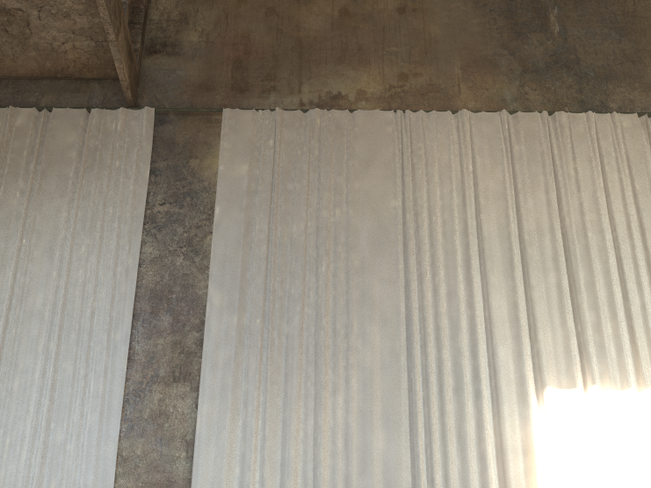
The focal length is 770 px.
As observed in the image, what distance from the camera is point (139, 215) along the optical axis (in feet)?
34.3

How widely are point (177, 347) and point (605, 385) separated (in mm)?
5308

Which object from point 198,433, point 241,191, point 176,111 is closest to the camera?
point 198,433

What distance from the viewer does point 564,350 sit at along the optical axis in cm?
960

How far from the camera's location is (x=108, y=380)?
9.22m

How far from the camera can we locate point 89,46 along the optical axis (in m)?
11.3

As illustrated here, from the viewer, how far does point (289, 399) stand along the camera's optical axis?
9113mm

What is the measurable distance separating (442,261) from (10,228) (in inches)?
226

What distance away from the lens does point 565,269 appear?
402 inches

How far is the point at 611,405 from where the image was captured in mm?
9251

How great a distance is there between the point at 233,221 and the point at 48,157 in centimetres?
284

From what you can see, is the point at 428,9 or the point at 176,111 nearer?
the point at 176,111

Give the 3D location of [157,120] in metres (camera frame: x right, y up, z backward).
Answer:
(-2.45, 1.78, -11.47)

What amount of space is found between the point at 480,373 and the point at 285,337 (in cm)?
243

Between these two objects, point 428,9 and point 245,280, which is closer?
point 245,280

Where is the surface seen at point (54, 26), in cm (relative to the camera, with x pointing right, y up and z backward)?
(-376, 298, -1097)

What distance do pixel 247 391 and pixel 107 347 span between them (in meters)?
1.85

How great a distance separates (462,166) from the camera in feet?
36.0

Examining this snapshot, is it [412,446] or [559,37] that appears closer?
[412,446]

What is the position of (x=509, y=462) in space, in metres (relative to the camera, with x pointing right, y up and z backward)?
(2.14, -2.53, -8.79)

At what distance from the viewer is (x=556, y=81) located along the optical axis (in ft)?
39.6

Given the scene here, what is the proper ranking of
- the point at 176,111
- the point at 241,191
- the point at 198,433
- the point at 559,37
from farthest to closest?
the point at 559,37 > the point at 176,111 > the point at 241,191 > the point at 198,433

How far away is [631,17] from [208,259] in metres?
7.70
